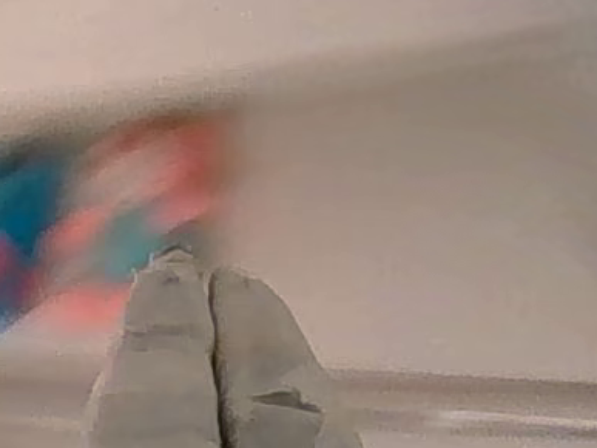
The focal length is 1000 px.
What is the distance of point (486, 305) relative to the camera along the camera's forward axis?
0.79 meters

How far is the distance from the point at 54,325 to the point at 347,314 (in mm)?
284

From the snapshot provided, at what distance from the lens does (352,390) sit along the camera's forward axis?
0.80 meters

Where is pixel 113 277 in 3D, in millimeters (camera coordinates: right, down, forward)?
(-156, 45, 829)

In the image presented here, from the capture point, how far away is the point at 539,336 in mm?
764

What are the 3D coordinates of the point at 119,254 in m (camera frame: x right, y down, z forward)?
(-0.152, 0.026, 0.836)

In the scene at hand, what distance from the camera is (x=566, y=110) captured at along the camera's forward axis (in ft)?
2.71

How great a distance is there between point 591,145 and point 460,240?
115mm

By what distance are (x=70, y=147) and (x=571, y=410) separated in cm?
48.7

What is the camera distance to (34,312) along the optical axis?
3.031 feet

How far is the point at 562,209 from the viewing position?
31.31 inches

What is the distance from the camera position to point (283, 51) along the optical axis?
344 mm

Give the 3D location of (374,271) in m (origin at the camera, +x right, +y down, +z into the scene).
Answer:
(0.058, 0.040, 0.826)

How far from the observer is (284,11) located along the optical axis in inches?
13.79

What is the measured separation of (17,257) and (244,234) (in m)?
0.21

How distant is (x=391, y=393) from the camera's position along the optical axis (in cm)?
78.8
